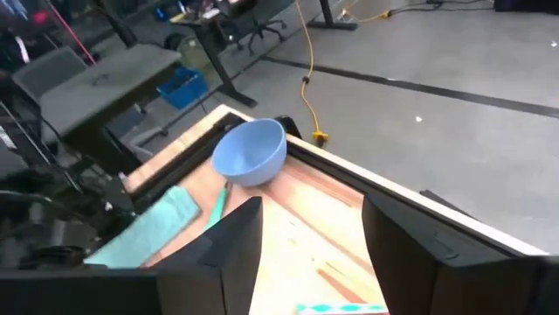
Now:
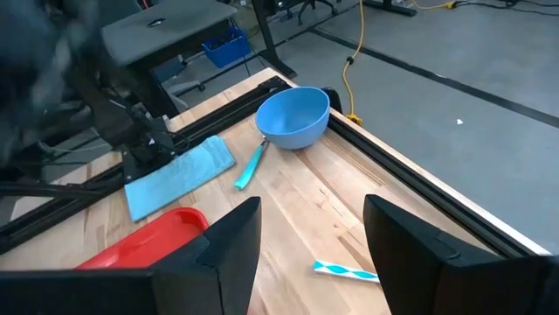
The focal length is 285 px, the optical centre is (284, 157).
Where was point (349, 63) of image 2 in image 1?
[306, 82]
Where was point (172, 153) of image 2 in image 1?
[132, 214]
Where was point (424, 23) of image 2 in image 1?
[365, 34]
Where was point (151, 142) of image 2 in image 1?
[108, 207]
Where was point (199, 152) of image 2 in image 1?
[161, 207]
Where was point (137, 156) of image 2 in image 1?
[94, 225]
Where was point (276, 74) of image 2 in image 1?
[229, 110]
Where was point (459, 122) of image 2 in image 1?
[418, 119]
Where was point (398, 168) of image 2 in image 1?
[364, 185]
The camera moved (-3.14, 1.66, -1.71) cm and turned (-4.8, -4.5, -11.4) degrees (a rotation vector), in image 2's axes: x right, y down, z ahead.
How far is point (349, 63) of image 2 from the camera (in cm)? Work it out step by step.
Same point in image 1: (306, 82)
Lens distortion: small
Without the rotation = (306, 82) rotated by (4.8, 4.5, 11.4) degrees = (347, 63)
Shift in x = 347 - 349 = -2 px, too small to triangulate
Estimated depth ≈ 246.1 cm
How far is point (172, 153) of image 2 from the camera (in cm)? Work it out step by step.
Same point in image 1: (132, 214)
Lens distortion: small
Without the rotation = (132, 214) rotated by (4.8, 4.5, 11.4) degrees = (155, 161)
Shift in x = 155 - 172 = -17 px
Pixels from centre = 155 - 284 = -129 px
Depth = (focal length * move right - pixels from centre * move ahead) / shift = (285 * (-3.14) - (-129) * (-1.71)) / (-17) = (-894.9 - 220.59) / (-17) = -1115.49 / (-17) = 65.6 cm
